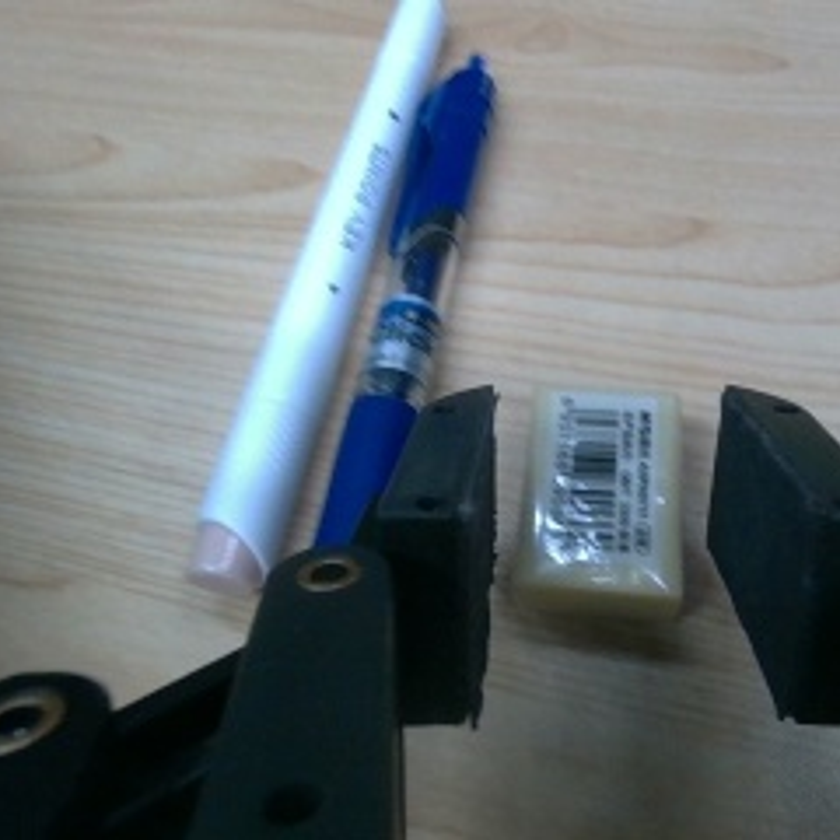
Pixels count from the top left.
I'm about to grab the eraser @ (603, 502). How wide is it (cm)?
2.1

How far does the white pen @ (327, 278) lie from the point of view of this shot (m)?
0.133

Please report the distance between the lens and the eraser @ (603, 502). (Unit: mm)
106

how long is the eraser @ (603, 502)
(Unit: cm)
3.4

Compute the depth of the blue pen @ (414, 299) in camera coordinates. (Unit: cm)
13.0

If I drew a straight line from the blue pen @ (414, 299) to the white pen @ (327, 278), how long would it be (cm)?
1.7

